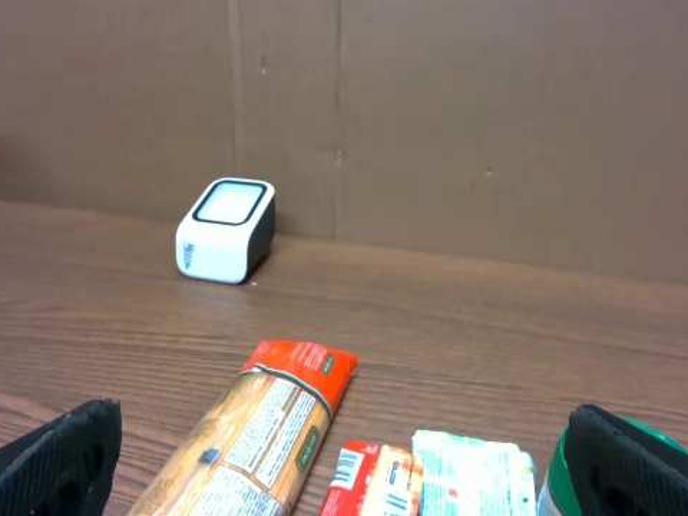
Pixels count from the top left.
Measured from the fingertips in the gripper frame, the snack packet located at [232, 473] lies 0.063 m left, 0.146 m down and 0.112 m forward.
